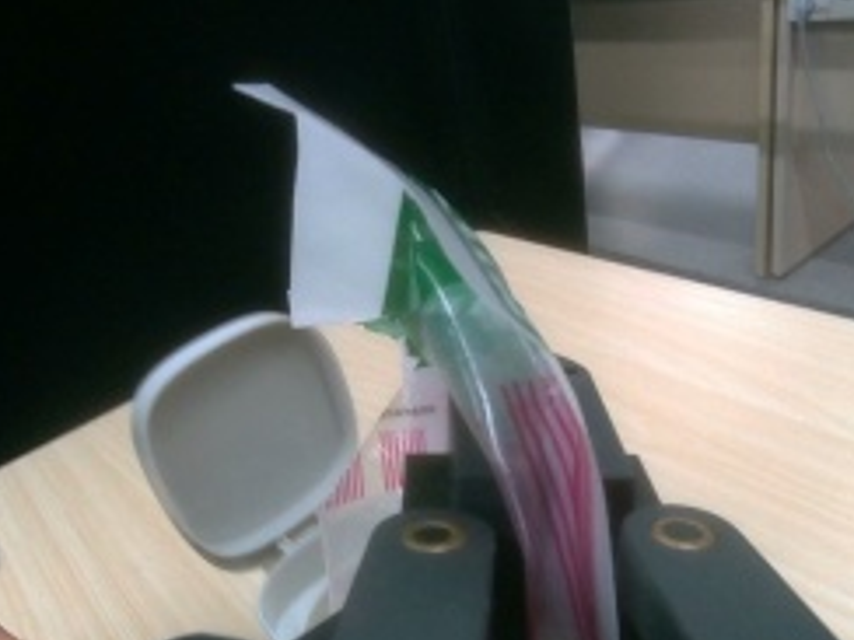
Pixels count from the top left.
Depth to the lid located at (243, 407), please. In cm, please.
about 25.1 cm
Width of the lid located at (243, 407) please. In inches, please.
about 2.9 in
